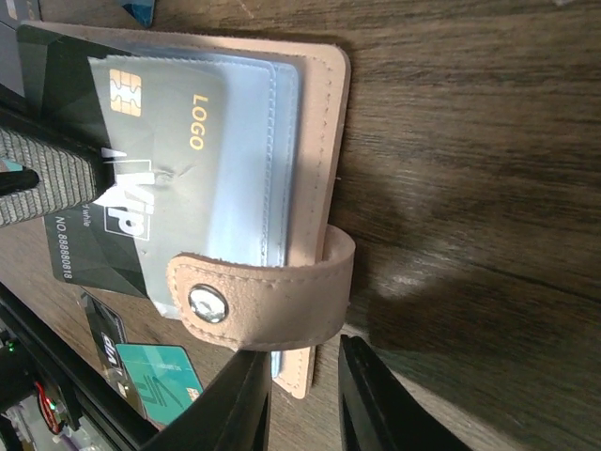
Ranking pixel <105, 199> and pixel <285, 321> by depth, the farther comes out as pixel <105, 199>.
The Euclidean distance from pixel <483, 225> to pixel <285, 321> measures 4.4 centimeters.
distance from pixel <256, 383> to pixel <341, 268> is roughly 3.0 centimeters
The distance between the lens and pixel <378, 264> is 8.8 centimeters.
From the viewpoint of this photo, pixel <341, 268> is 8.0 centimeters away.
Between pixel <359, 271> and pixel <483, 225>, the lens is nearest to pixel <483, 225>.
